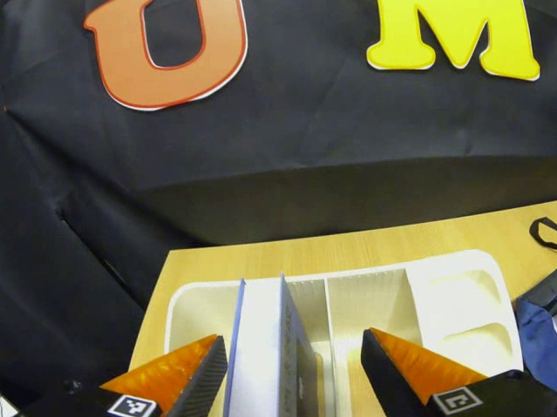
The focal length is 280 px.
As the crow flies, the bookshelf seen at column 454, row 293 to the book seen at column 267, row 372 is 19.8 cm.
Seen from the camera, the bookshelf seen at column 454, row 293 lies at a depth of 22.2 cm.
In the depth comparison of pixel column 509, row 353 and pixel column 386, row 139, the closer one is pixel column 509, row 353.
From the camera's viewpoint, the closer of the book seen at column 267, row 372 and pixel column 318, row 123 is the book seen at column 267, row 372.
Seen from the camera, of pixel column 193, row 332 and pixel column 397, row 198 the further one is pixel column 397, row 198.
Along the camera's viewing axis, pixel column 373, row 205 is 49.6 cm out.
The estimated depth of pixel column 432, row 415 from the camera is 5.2 cm.
